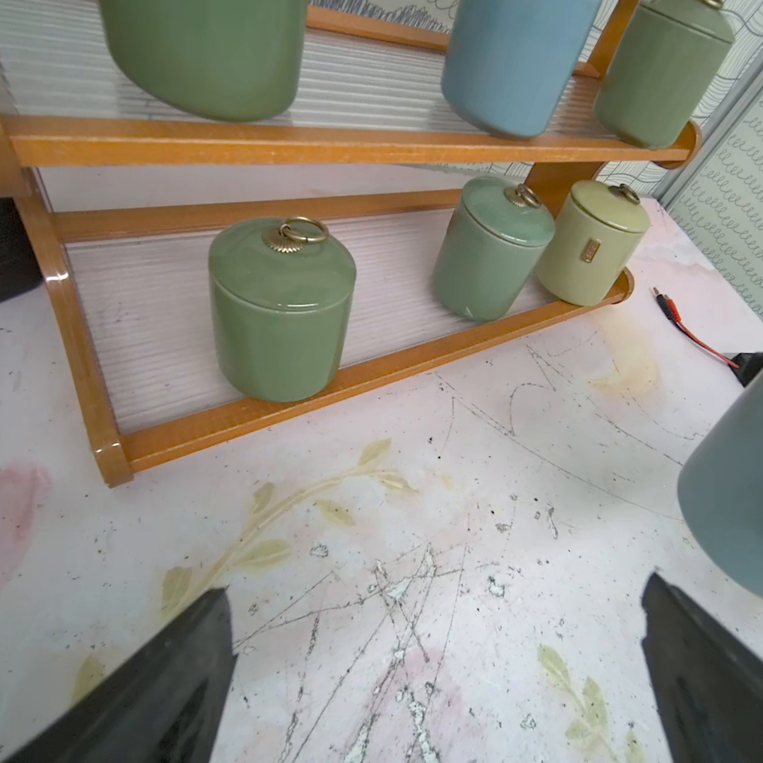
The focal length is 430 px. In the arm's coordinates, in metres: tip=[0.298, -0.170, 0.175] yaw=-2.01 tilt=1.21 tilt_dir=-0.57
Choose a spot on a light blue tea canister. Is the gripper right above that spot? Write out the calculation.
Light blue tea canister: pixel (515, 41)
Going straight down, the gripper lands at: (334, 700)
Gap right in the picture ≈ 0.024 m
Gap up in the picture ≈ 0.245 m
Picture right, in the arm's axes = (cos(yaw), sin(yaw)) = (cos(-2.01), sin(-2.01)) = (-0.425, -0.905)
Picture up, in the arm's axes = (-sin(yaw), cos(yaw)) = (0.905, -0.425)
Move = gap right × picture right + gap up × picture up = 0.024 × (-0.425, -0.905) + 0.245 × (0.905, -0.425) = (0.212, -0.126) m
Goal = tip + move = (0.298, -0.170) + (0.212, -0.126) = (0.510, -0.296) m
Distance to move = √(0.212² + (-0.126)²) = 0.247 m
Lined up (within 0.02 m)? 0.247 ≥ 0.02, so no
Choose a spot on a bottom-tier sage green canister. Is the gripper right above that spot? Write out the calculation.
Bottom-tier sage green canister: pixel (604, 218)
Going straight down, the gripper lands at: (334, 700)
Gap right in the picture ≈ 0.166 m
Gap up in the picture ≈ 0.314 m
Picture right, in the arm's axes = (cos(yaw), sin(yaw)) = (cos(-2.01), sin(-2.01)) = (-0.425, -0.905)
Picture up, in the arm's axes = (-sin(yaw), cos(yaw)) = (0.905, -0.425)
Move = gap right × picture right + gap up × picture up = 0.166 × (-0.425, -0.905) + 0.314 × (0.905, -0.425) = (0.214, -0.284) m
Goal = tip + move = (0.298, -0.170) + (0.214, -0.284) = (0.512, -0.454) m
Distance to move = √(0.214² + (-0.284)²) = 0.356 m
Lined up (within 0.02 m)? 0.356 ≥ 0.02, so no
